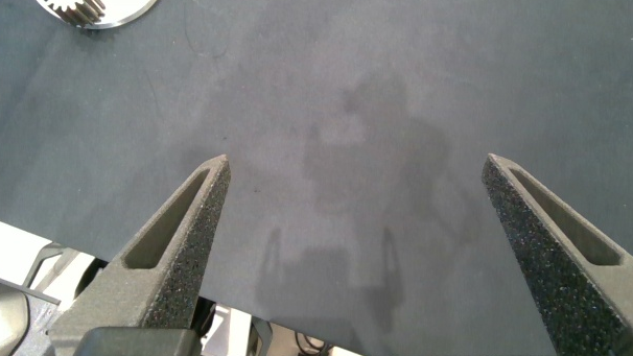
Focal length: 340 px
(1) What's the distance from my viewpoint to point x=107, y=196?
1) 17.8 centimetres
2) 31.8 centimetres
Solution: 2)
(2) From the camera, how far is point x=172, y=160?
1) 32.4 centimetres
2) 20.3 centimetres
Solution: 1)
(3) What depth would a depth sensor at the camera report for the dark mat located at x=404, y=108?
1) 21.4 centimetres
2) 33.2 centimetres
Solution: 2)
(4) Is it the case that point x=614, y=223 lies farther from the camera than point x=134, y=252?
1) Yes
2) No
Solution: 1)
